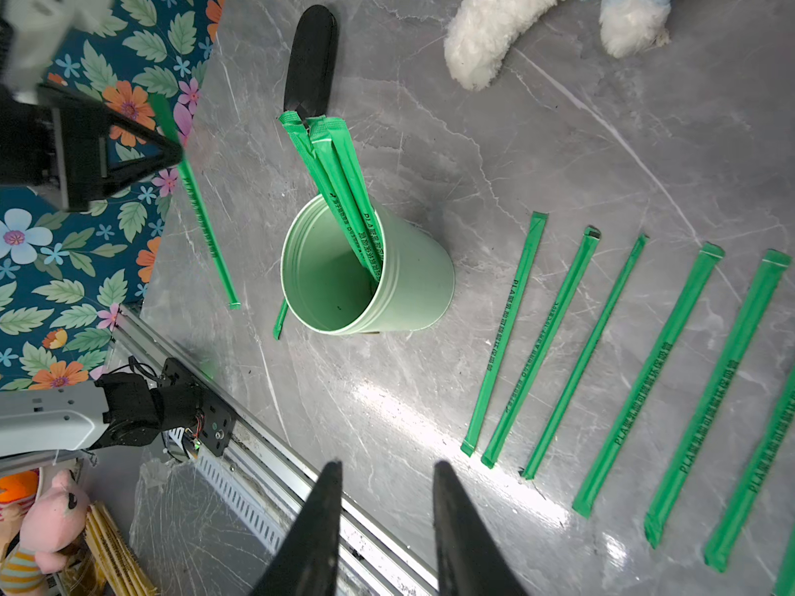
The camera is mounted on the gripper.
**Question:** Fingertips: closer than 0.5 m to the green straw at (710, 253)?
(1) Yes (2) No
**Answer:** 1

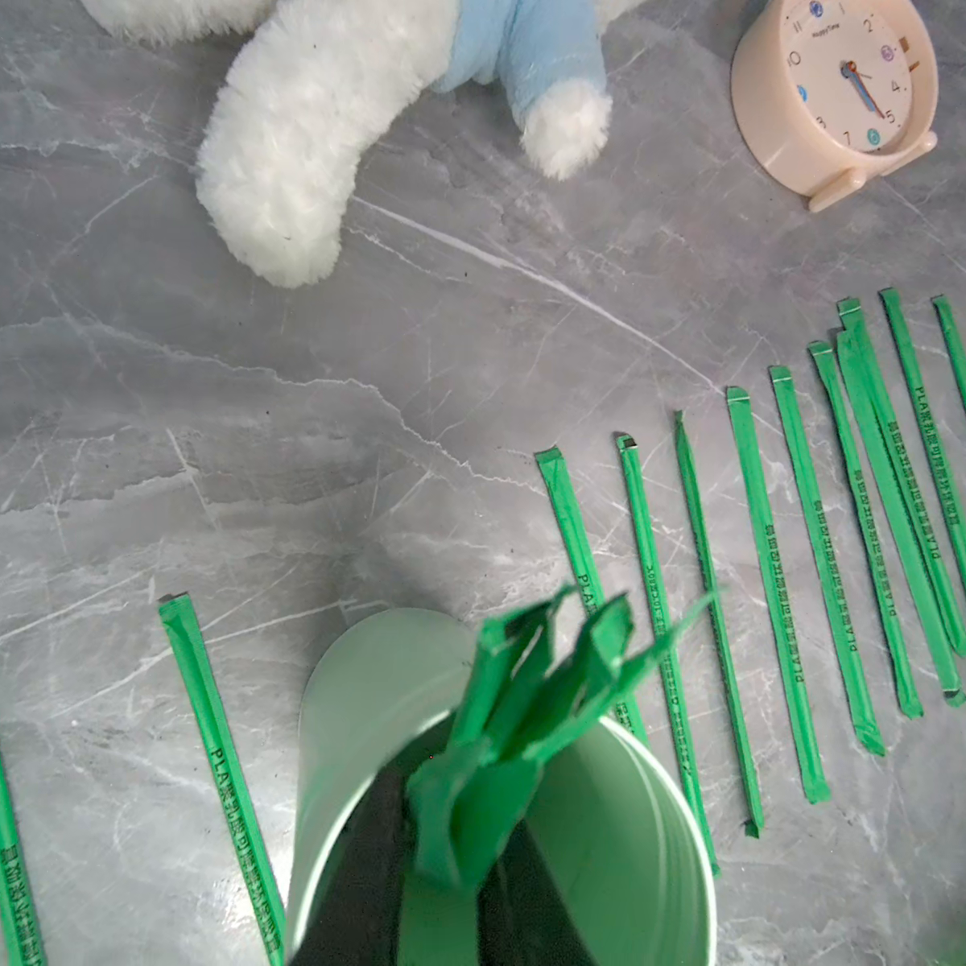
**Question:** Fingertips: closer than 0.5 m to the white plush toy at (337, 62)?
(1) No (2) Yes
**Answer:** 2

